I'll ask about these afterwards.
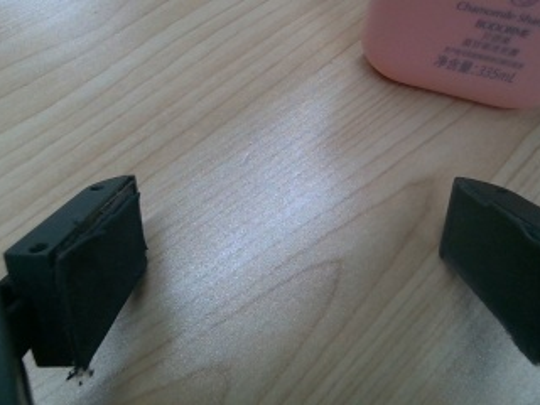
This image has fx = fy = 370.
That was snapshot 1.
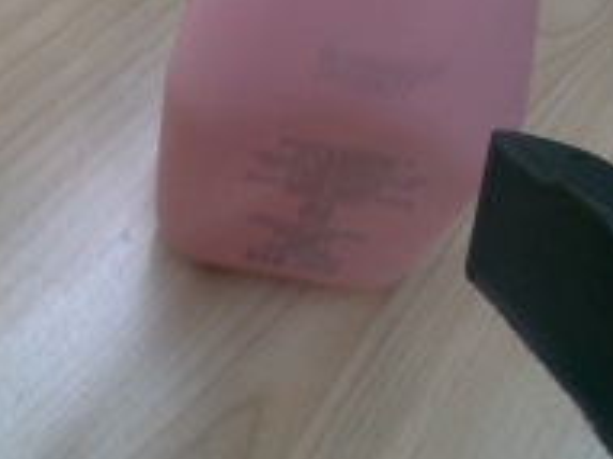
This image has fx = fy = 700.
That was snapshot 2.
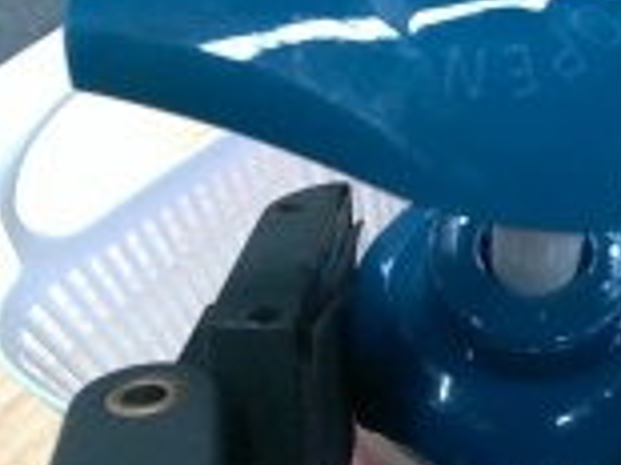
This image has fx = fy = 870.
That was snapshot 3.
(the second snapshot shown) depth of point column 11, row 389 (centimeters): 15.9
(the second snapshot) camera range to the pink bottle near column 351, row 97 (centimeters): 12.1
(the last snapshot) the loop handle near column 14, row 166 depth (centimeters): 24.2
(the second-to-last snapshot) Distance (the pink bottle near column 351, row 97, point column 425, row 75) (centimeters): 1.2
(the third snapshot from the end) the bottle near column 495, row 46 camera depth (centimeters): 9.9
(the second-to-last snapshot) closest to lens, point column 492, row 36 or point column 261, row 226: point column 492, row 36
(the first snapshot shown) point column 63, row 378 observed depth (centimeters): 8.7
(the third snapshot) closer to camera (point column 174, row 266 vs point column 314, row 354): point column 314, row 354
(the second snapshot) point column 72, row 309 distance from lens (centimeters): 17.2
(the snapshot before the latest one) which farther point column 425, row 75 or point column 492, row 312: point column 492, row 312
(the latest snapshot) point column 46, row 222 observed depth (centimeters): 40.2
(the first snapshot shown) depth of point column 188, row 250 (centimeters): 10.1
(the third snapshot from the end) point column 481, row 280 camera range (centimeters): 7.8
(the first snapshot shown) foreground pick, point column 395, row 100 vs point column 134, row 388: point column 134, row 388
